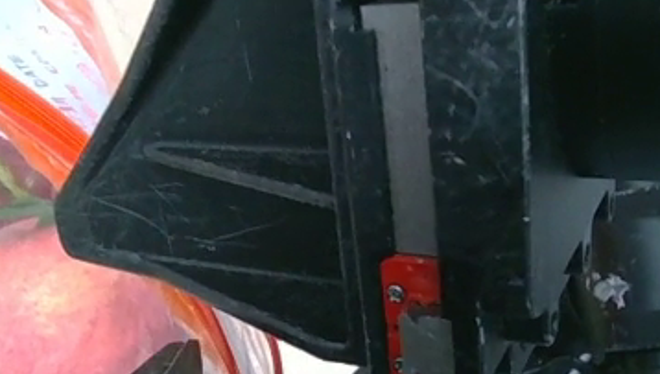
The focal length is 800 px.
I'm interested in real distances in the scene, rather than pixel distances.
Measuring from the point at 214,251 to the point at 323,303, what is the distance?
0.03m

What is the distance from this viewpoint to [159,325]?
17.8 centimetres

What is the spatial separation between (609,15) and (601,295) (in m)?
0.28

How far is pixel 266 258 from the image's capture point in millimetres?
131

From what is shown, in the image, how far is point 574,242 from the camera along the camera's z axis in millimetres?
103

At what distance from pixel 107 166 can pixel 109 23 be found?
29.6 cm

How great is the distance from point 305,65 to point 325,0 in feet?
0.09

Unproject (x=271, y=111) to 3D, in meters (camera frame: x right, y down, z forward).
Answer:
(-0.009, -0.011, 0.121)

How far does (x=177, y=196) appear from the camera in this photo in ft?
0.45

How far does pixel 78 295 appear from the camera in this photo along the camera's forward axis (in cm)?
18.1

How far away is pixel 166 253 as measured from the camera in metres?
0.14

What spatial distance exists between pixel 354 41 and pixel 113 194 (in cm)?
7.4

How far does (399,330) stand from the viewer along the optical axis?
96 mm

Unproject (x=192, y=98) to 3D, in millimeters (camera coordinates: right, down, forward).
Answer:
(-22, -14, 129)

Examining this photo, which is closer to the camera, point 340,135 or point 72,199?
point 340,135

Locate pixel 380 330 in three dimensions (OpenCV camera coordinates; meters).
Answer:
(0.006, 0.018, 0.097)

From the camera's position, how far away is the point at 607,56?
82mm

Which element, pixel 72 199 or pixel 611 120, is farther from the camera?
pixel 72 199

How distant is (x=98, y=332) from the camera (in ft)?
0.59

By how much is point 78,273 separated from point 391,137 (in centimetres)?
11.6
